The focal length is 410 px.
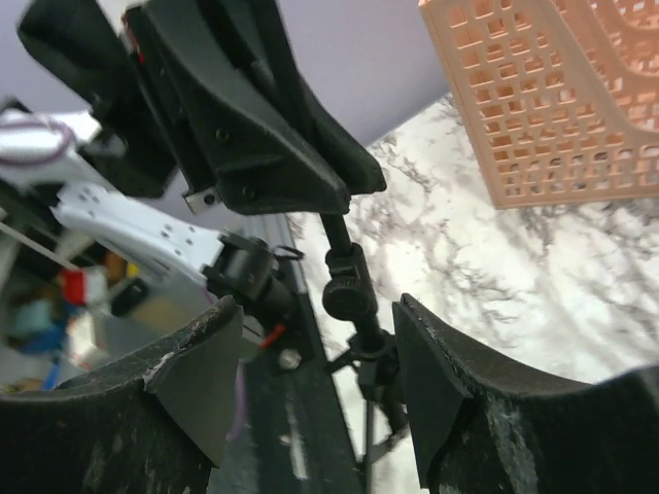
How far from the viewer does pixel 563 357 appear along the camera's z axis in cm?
37.8

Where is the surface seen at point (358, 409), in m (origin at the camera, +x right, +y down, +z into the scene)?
(0.030, 0.180, 0.455)

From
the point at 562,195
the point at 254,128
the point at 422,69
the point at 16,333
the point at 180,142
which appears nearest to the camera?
the point at 254,128

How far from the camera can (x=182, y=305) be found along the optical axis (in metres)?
0.735

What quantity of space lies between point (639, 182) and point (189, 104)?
44.4 cm

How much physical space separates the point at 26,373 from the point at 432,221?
8.356 ft

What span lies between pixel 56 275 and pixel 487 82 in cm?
284.8

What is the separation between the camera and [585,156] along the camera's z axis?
0.406m

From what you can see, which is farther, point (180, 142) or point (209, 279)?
point (209, 279)

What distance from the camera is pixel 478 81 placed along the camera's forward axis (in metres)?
0.373

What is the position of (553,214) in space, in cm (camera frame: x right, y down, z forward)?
(25.7, -4.1, 46.7)

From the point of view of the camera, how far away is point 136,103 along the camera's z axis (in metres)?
0.266

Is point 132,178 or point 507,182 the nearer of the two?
point 132,178

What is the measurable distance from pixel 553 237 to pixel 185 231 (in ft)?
1.413

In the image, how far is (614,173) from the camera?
1.349ft

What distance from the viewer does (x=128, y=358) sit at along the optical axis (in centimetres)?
8.8

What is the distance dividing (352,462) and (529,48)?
0.426m

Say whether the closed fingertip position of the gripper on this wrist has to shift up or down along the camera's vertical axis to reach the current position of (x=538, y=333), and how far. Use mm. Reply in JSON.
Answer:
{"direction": "down", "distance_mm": 65}

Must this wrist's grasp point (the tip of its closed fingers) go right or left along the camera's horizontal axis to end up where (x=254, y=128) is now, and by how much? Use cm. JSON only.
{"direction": "left", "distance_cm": 2.6}

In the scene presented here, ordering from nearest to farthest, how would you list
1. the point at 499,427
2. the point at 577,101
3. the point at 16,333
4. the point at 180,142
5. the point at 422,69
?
1. the point at 499,427
2. the point at 180,142
3. the point at 577,101
4. the point at 422,69
5. the point at 16,333

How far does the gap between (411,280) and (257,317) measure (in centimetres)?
21.7

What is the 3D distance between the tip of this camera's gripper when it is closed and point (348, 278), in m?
0.035

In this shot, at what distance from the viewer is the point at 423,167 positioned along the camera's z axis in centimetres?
62.4

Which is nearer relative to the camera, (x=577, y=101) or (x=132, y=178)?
(x=132, y=178)

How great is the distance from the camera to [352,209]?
0.654 m

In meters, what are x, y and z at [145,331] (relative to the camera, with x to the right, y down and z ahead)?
(-0.350, 0.153, 0.751)

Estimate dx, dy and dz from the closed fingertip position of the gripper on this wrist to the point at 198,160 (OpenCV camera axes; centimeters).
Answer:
(-6.3, -6.6, 5.7)
